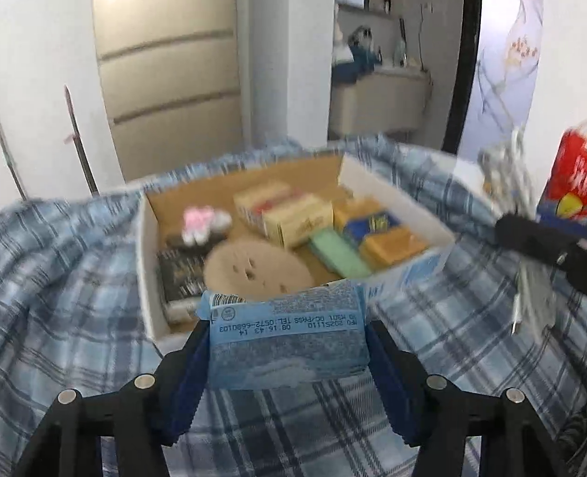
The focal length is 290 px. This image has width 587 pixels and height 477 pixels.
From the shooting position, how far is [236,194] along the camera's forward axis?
1.006ft

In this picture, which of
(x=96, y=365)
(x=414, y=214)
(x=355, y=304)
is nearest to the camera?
(x=355, y=304)

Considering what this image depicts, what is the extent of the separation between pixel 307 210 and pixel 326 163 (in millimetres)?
116

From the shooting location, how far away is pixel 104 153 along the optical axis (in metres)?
1.252

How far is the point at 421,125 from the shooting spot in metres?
1.750

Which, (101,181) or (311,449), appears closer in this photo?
(311,449)

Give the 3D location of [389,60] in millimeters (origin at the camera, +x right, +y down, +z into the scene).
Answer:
(730, -1367, 1789)

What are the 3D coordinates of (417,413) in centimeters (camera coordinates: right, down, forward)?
(3.4, 4.7, 6.2)

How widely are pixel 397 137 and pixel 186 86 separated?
66.34 inches

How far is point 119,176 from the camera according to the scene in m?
1.374

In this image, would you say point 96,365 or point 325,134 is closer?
point 96,365

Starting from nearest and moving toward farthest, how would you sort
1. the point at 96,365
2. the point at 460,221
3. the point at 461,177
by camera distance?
1. the point at 96,365
2. the point at 460,221
3. the point at 461,177

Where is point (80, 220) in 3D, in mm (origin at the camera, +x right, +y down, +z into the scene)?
(-272, -26, 292)

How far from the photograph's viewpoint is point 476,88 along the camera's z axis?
1.430 meters

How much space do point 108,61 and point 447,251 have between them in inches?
42.63

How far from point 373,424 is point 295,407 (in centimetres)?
4.9

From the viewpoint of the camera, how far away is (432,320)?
20.0cm

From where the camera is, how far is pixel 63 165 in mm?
1136

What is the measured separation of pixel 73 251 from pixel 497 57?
2147 millimetres

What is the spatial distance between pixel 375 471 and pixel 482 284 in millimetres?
196

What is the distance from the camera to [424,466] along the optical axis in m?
0.042

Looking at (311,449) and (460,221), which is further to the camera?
(460,221)

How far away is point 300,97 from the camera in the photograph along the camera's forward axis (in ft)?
4.053
